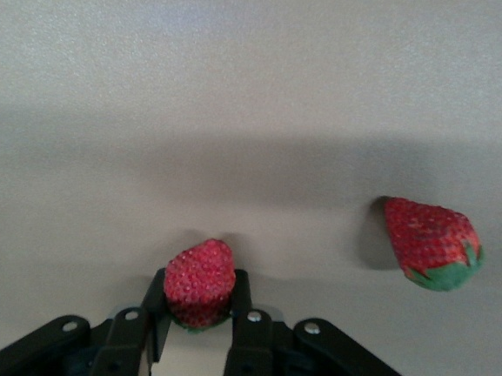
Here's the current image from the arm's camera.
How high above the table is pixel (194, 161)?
Pixel (194, 161) is 0.0 cm above the table.
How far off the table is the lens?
The lens's height over the table is 14.2 cm.
